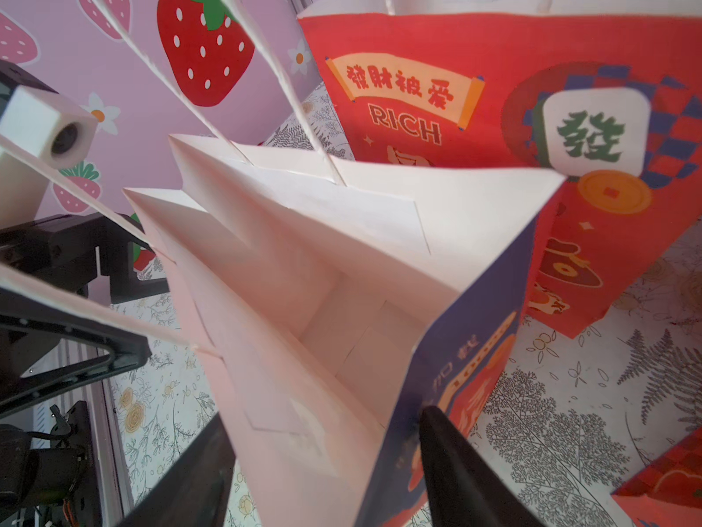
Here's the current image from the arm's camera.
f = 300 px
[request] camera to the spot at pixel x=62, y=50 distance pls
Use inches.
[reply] about 15.3 in
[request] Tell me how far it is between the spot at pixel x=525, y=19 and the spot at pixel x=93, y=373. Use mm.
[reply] about 228 mm
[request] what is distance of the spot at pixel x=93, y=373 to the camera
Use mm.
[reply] about 130 mm
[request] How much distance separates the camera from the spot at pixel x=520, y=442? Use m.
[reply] about 0.276 m
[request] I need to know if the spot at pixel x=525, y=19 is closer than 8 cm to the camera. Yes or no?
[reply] no
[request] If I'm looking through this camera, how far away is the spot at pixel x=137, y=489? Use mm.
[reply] about 372 mm
